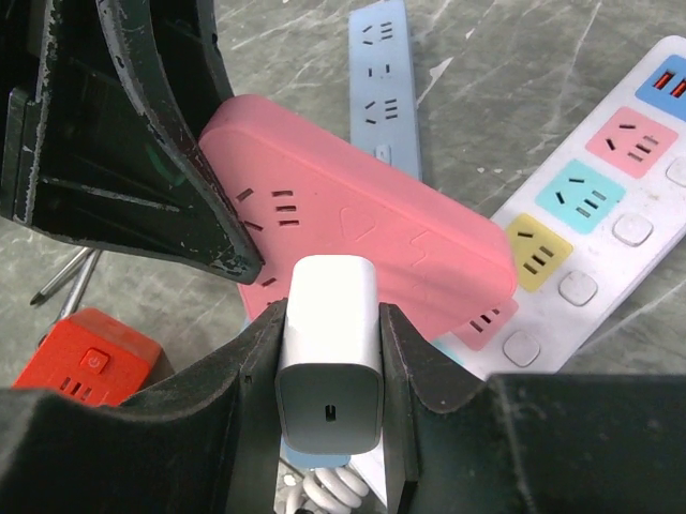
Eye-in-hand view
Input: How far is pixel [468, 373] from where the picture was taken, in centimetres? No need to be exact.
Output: 9 cm.
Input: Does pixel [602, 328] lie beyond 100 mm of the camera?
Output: Yes.
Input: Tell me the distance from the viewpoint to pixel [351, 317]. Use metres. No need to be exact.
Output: 0.12 m.
